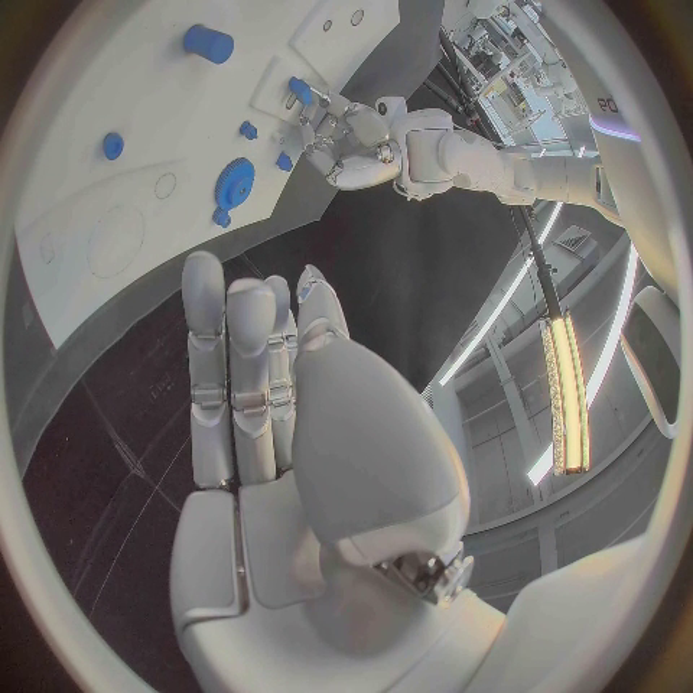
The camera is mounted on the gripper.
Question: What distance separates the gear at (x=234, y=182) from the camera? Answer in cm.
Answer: 18.5 cm

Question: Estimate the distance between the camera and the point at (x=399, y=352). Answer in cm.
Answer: 119.3 cm

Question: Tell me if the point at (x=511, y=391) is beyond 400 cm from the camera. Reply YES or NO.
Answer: NO

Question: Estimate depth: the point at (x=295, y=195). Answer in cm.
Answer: 40.5 cm

